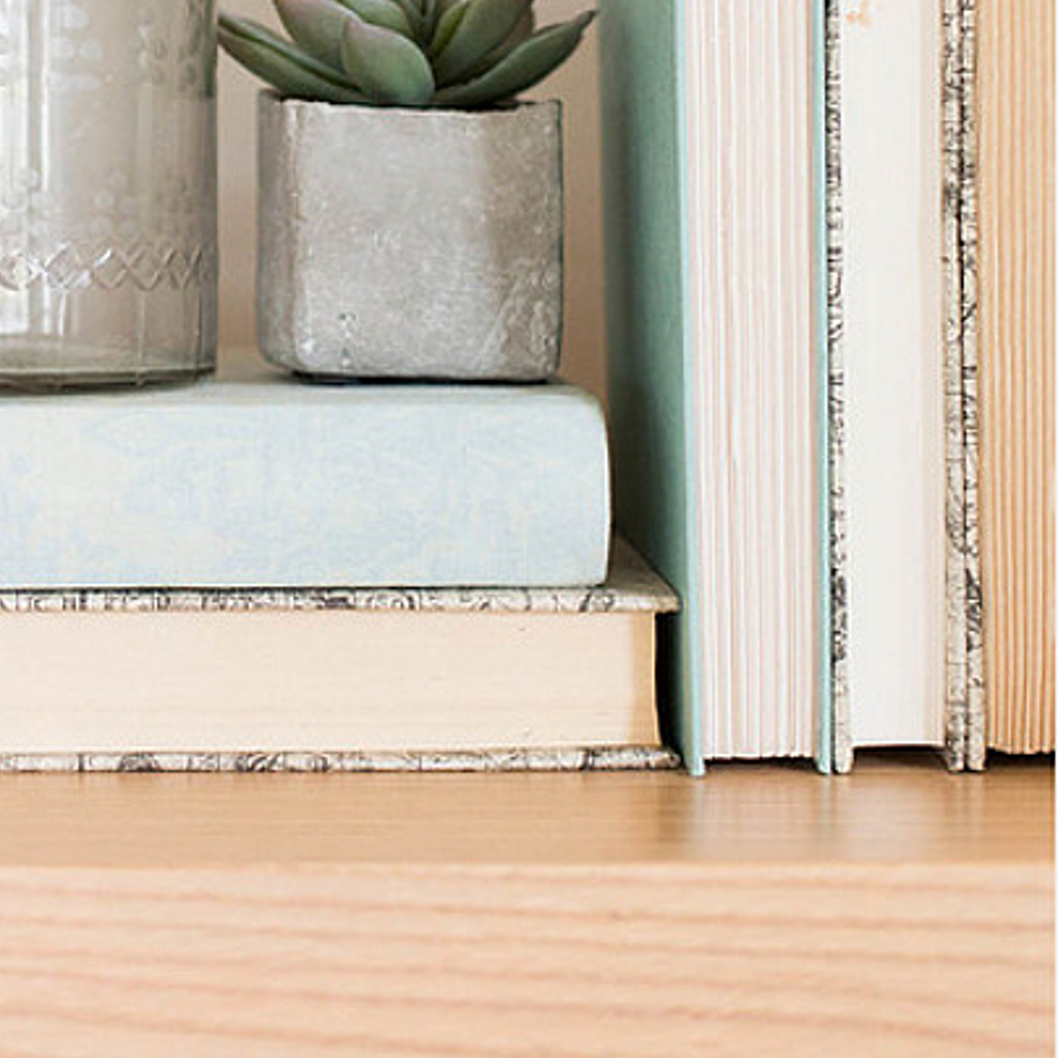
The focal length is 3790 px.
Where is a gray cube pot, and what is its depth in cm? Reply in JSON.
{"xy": [409, 242], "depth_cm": 79.8}
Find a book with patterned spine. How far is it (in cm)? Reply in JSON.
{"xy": [870, 234], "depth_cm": 76.8}
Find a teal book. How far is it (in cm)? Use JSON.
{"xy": [721, 244], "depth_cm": 76.5}
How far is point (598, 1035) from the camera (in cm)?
69.6
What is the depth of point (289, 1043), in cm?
69.4
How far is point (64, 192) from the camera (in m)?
0.814
